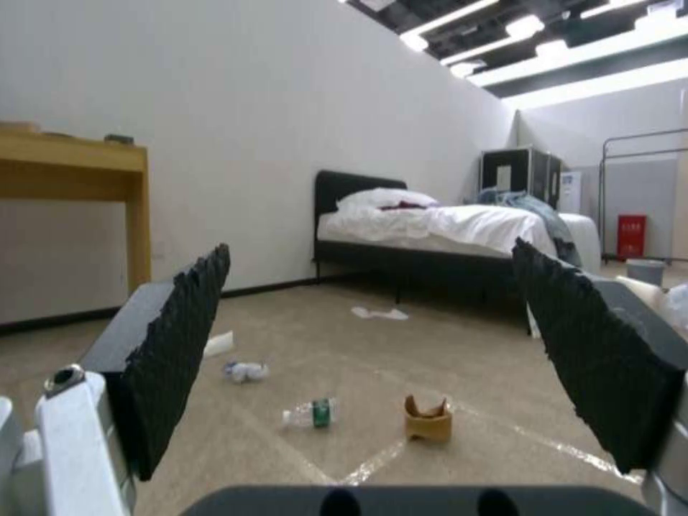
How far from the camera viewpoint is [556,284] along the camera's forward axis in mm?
97

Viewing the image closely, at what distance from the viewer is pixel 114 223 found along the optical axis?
2.252m

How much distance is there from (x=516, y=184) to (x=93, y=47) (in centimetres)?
527.4

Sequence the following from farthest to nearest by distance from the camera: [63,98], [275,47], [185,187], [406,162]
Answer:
1. [406,162]
2. [275,47]
3. [185,187]
4. [63,98]

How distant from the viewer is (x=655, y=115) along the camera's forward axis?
201.34 inches

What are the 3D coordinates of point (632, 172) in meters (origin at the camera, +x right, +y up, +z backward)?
(4.409, 0.979, -5.305)

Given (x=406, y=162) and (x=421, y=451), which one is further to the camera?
(x=406, y=162)

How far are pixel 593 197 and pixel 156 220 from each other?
20.328ft

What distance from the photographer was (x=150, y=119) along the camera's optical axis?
234.6 cm

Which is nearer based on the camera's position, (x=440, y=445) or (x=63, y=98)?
(x=440, y=445)

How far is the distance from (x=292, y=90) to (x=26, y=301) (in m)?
2.197

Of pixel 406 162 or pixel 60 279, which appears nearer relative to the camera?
pixel 60 279

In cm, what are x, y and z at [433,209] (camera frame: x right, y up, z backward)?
(64.3, 26.3, -252.5)

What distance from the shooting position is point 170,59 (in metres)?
2.417

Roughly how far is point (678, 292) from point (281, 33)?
321.7 cm

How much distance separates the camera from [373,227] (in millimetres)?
2856

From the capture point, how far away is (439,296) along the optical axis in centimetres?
297.8

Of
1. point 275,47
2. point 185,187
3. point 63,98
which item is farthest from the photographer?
point 275,47

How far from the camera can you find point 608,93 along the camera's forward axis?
5519 mm

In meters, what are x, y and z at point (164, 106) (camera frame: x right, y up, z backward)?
(-1.236, 0.782, -2.401)

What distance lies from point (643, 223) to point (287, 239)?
17.996 feet

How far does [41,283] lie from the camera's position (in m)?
2.003

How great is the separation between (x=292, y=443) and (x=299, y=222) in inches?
90.50
